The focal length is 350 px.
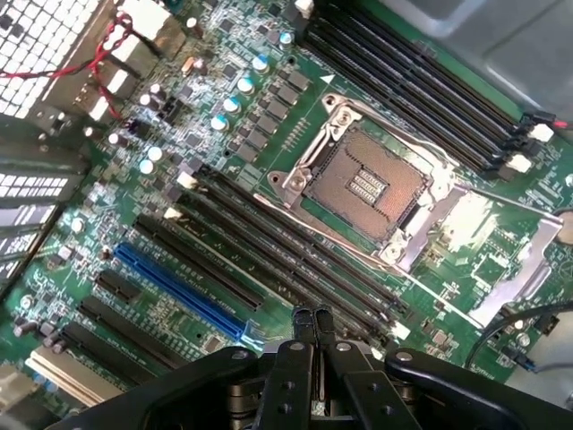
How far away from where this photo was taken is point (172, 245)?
205 mm

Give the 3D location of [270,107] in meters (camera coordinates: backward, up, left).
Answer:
(-0.202, 0.064, 0.009)

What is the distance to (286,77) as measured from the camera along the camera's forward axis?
20.6 centimetres

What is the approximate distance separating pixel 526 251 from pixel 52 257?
258 millimetres

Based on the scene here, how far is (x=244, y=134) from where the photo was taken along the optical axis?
0.21 meters

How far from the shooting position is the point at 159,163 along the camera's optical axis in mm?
212

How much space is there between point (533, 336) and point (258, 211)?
18.4cm

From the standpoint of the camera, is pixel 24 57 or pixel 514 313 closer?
pixel 24 57

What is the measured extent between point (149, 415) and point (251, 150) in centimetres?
15.3

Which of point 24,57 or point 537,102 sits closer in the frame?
point 24,57

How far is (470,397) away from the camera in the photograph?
8.3 centimetres

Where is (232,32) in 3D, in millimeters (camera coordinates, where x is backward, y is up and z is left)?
(-206, 110, 32)

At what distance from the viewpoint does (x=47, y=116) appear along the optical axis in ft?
0.60

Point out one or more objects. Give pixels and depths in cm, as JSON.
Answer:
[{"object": "processor socket", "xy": [368, 184], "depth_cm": 21.0}]

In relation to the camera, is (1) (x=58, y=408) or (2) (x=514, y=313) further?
(1) (x=58, y=408)

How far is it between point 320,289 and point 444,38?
162 mm

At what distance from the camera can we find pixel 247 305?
207mm

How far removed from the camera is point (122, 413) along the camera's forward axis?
0.07m
